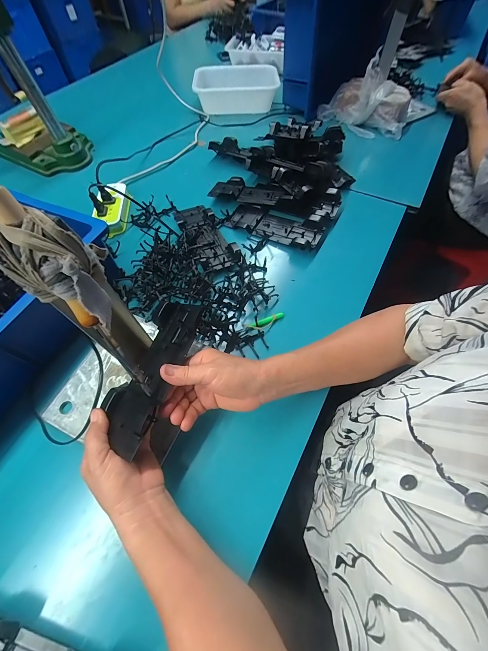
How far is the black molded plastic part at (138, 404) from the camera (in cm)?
32.1
